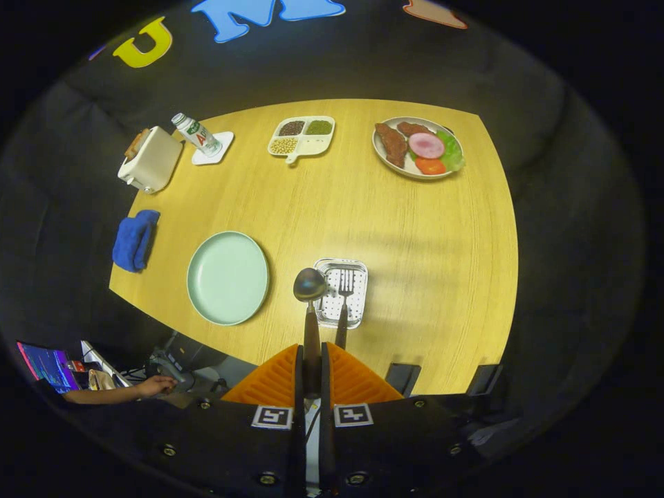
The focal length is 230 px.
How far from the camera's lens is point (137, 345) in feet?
3.043

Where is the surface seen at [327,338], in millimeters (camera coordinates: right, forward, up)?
(-5, 361, -175)

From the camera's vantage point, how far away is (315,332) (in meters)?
0.148

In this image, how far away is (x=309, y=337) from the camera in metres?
0.143

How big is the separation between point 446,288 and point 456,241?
0.099 m

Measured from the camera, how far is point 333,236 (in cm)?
41.4

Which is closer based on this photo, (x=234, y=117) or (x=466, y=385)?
(x=466, y=385)

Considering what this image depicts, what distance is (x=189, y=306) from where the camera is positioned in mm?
434

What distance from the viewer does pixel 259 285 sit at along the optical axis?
16.05 inches

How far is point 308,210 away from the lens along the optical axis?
17.41 inches

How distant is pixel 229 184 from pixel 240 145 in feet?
0.527

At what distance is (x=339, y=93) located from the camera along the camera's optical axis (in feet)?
1.669

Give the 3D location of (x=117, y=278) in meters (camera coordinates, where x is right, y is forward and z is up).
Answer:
(-0.752, 0.526, -0.111)

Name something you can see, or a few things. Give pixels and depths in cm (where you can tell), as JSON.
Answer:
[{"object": "spoon", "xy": [309, 285]}, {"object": "wooden table", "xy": [413, 228], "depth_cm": 38.8}, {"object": "pale green plate", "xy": [227, 277], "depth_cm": 42.9}, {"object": "toaster", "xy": [150, 159], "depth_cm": 47.8}, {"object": "wire cutlery holder", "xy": [355, 265]}, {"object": "coaster", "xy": [203, 159], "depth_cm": 55.9}]

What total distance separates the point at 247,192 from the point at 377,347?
462 mm

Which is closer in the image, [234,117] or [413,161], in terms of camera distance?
[413,161]

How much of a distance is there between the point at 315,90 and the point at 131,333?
165.4cm

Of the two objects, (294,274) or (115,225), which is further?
(115,225)
